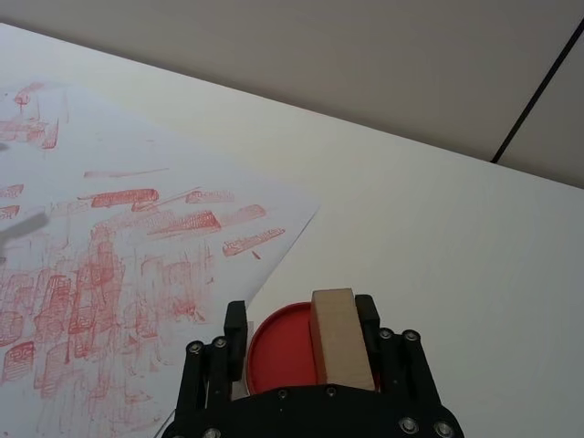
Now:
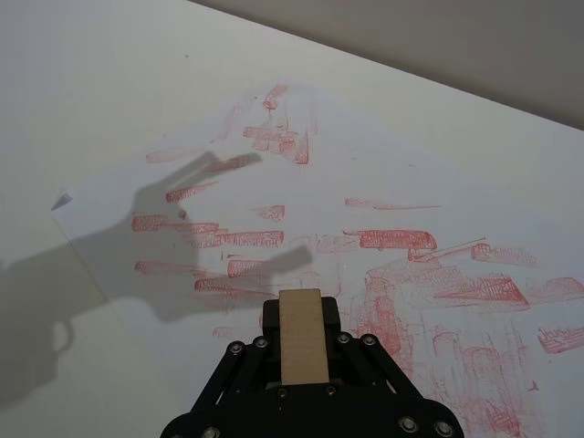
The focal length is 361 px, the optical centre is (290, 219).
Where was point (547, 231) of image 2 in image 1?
[244, 175]
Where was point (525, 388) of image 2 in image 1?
[205, 283]
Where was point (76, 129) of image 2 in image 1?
out of view
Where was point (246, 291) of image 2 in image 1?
out of view
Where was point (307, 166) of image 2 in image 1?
[53, 150]
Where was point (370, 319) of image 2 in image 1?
[91, 260]
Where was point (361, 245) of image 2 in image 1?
[92, 206]
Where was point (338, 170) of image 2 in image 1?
[82, 150]
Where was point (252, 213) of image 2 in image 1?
out of view
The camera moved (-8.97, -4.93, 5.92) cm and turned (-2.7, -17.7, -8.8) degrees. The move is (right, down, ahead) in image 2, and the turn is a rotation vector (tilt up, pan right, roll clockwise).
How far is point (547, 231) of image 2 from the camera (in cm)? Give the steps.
Same point in image 1: (244, 175)
Lens distortion: small
Corrected for the turn = (244, 175) rotated by (2.7, 17.7, 8.8) degrees = (365, 159)
Parallax in x = 365 - 547 = -182 px
Pixels from centre = 365 - 290 = 75 px
Depth = (focal length × move right - pixels from centre × move ahead) / parallax = (361 × (-8.97) - 75 × 5.92) / (-182) = (-3238.17 - 444) / (-182) = -3682.17 / (-182) = 20.2 cm
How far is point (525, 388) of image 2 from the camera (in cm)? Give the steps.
Same point in image 1: (205, 283)
Lens distortion: small
Corrected for the turn = (205, 283) rotated by (2.7, 17.7, 8.8) degrees = (311, 259)
Parallax in x = 311 - 525 = -214 px
Pixels from centre = 311 - 290 = 21 px
Depth = (focal length × move right - pixels from centre × move ahead) / parallax = (361 × (-8.97) - 21 × 5.92) / (-214) = (-3238.17 - 124.32) / (-214) = -3362.49 / (-214) = 15.7 cm
